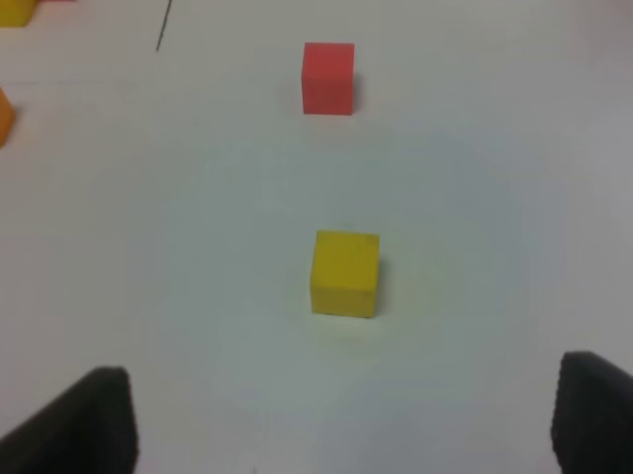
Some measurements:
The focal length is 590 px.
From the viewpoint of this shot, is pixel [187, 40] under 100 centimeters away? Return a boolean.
true
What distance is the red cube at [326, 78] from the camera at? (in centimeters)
roughly 46.6 centimeters
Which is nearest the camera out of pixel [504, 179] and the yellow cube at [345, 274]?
the yellow cube at [345, 274]
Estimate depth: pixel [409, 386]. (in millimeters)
roughly 356 millimeters
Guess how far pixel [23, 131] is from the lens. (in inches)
roughly 19.7 inches
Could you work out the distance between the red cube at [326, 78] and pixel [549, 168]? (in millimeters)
roughly 181 millimeters
